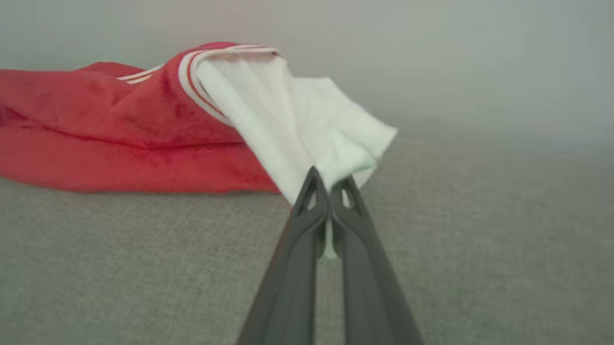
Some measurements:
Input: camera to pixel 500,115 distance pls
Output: I'd estimate 313 mm.
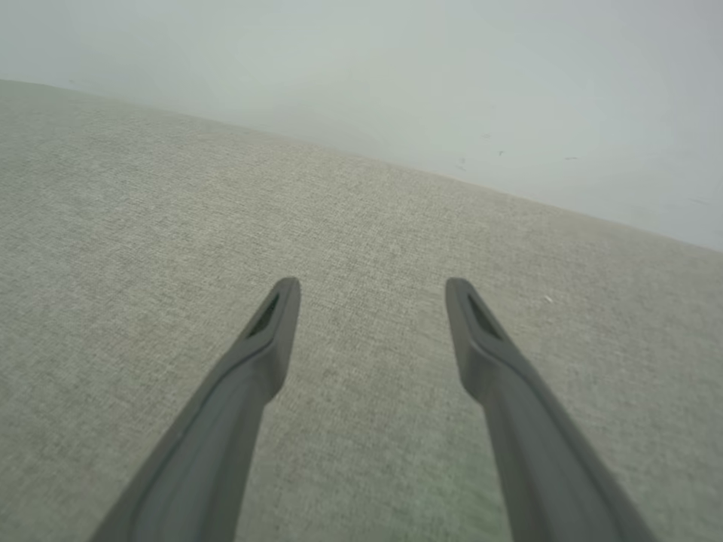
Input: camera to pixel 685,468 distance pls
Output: I'd estimate 118 mm.
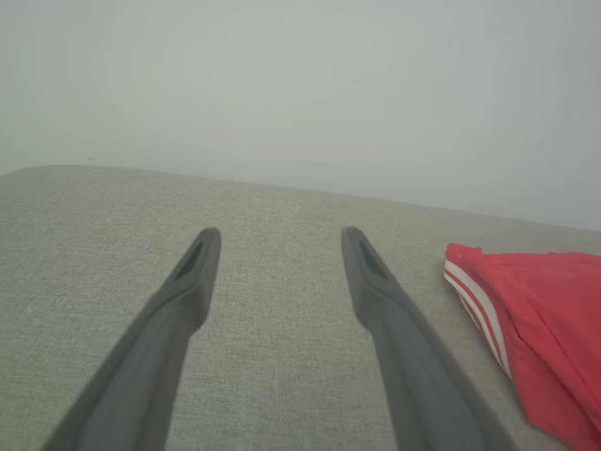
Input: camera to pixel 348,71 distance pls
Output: I'd estimate 502 mm.
